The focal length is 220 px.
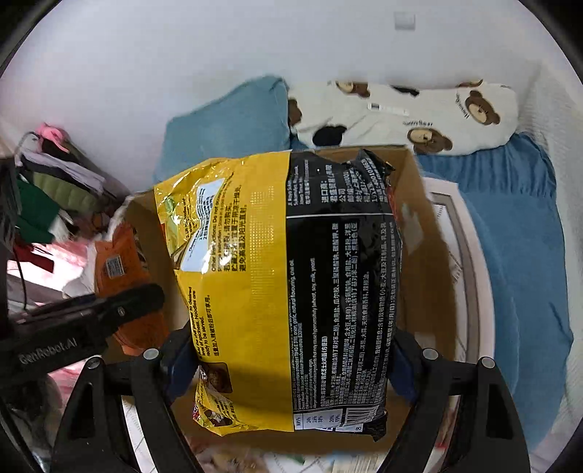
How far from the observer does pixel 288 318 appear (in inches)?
2.88

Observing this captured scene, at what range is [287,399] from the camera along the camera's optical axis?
7.6 cm

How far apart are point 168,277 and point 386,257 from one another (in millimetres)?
320

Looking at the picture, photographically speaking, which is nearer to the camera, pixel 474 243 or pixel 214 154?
pixel 474 243

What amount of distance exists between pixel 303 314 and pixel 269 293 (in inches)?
0.52

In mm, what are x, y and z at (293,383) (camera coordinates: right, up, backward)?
(1, -52, -75)

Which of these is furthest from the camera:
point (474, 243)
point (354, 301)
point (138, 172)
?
point (138, 172)

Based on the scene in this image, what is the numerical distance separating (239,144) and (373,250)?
921mm

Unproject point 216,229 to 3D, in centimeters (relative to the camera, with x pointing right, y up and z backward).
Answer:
(-2.7, 0.6, -7.8)

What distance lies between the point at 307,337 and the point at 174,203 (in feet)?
0.278

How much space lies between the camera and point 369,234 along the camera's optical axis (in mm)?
70

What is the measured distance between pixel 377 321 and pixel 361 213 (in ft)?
0.124

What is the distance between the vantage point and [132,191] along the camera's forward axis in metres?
1.698

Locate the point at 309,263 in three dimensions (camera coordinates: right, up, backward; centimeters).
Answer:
(0.6, -0.5, -7.2)

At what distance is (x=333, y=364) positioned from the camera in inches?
2.89

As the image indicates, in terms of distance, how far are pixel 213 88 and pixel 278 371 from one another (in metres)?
1.148

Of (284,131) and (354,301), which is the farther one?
(284,131)

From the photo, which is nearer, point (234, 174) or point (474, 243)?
point (234, 174)

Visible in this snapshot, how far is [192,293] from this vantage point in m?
0.078

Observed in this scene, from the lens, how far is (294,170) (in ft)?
0.273

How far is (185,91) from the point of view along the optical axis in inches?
32.07

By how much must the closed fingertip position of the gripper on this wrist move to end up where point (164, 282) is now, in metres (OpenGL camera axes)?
(-0.188, -0.016, -0.167)

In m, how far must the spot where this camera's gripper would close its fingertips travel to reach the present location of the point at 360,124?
0.791

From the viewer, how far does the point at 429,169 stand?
2.066 ft

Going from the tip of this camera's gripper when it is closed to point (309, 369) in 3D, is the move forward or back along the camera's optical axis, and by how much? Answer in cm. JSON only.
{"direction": "back", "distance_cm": 5.5}

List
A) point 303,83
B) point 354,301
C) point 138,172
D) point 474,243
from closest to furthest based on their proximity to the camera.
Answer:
point 354,301 → point 474,243 → point 303,83 → point 138,172

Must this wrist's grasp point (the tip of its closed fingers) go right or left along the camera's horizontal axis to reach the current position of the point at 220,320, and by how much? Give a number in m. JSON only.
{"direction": "left", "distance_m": 0.027}
